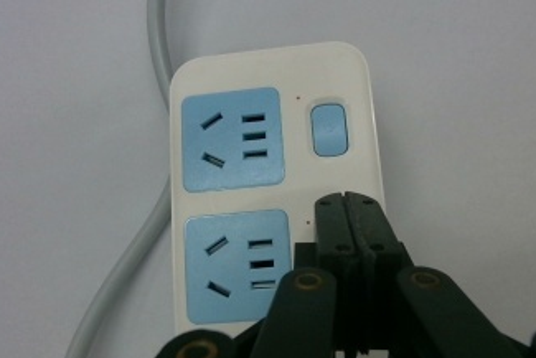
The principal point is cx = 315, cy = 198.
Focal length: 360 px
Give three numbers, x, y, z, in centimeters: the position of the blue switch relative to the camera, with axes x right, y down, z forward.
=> (0.5, -2.3, 12.0)
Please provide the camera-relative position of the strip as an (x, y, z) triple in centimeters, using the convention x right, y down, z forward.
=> (-2.5, -0.3, 11.7)
